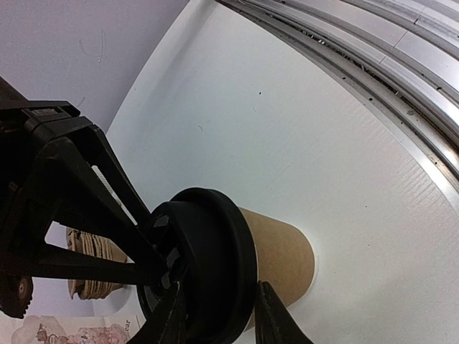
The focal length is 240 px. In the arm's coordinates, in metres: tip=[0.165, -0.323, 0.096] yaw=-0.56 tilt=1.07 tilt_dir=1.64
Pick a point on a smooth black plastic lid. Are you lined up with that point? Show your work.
Smooth black plastic lid: pixel (215, 266)
Where the gripper would land if lowered vertically: (221, 293)
Error right in the picture ≈ 0.003 m
Error up in the picture ≈ 0.012 m
Picture right, in the arm's axes = (cos(yaw), sin(yaw)) = (cos(-0.56), sin(-0.56)) = (0.847, -0.531)
Picture up, in the arm's axes = (-sin(yaw), cos(yaw)) = (0.531, 0.847)
Move = error right × picture right + error up × picture up = 0.003 × (0.847, -0.531) + 0.012 × (0.531, 0.847) = (0.009, 0.009) m
New position = tip + move = (0.165, -0.323) + (0.009, 0.009) = (0.174, -0.314) m
Length of the move = √(0.009² + 0.009²) = 0.013 m
Lined up (within 0.02 m)? 0.013 < 0.02, so yes
